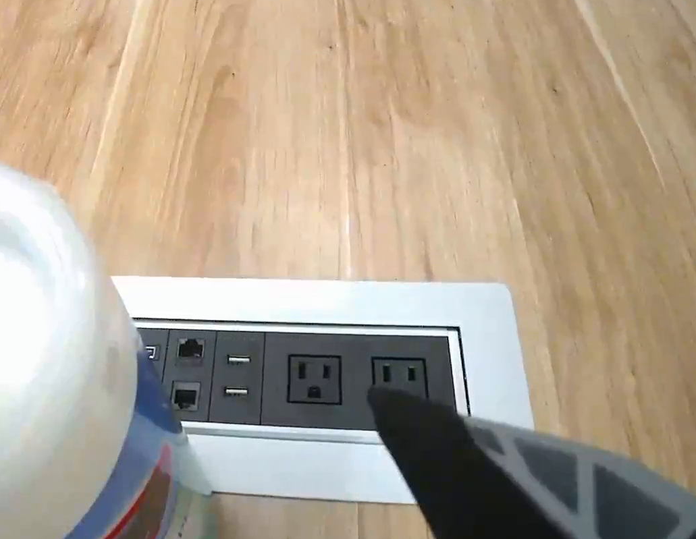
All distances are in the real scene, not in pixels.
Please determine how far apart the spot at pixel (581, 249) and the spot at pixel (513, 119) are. Approx. 10.7 cm
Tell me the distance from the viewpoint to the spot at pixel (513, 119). Approx. 45.9 cm
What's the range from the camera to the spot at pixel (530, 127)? Approx. 45.5 cm
